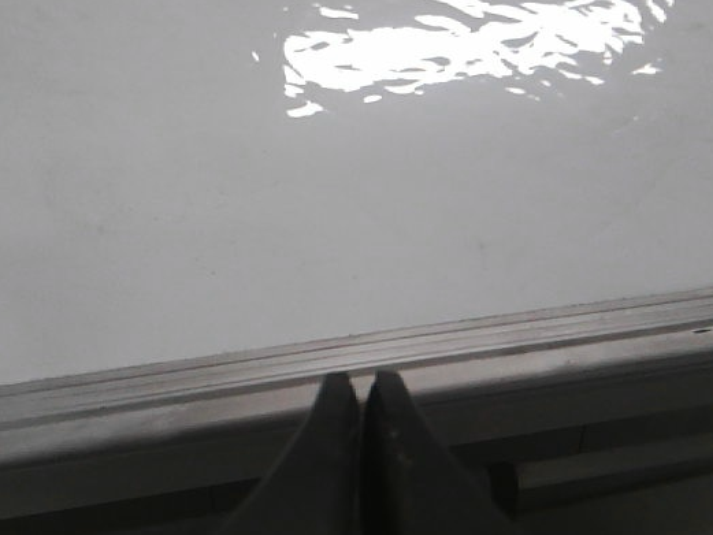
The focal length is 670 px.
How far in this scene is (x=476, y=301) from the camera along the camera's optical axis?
18.9cm

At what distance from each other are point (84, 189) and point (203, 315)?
0.160 ft

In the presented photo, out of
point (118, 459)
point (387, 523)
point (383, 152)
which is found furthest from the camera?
point (383, 152)

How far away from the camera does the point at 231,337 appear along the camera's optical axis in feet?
0.60

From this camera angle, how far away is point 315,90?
0.20 m

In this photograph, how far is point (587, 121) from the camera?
20.0cm

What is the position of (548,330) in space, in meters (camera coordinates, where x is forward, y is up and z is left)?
(0.188, -0.017, -0.053)

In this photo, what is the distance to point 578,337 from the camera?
187 millimetres

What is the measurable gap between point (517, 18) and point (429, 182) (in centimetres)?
6.0

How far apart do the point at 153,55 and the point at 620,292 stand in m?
0.15

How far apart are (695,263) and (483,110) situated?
0.07 meters

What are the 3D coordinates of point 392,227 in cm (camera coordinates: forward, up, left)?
(19.1, 1.1, -1.0)

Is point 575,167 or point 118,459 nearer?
point 118,459

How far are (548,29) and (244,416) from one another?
14.4cm

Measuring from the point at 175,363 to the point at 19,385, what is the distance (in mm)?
40

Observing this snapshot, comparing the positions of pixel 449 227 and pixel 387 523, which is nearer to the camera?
pixel 387 523

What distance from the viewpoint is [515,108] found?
0.654ft

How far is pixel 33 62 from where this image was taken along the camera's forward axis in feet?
0.62

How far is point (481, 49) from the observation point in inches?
7.91

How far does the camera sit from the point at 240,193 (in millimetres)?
190

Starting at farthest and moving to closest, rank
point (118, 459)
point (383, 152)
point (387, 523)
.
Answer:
1. point (383, 152)
2. point (118, 459)
3. point (387, 523)

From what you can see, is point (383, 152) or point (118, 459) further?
point (383, 152)

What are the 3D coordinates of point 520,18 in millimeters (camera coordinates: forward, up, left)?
(203, 76, -50)
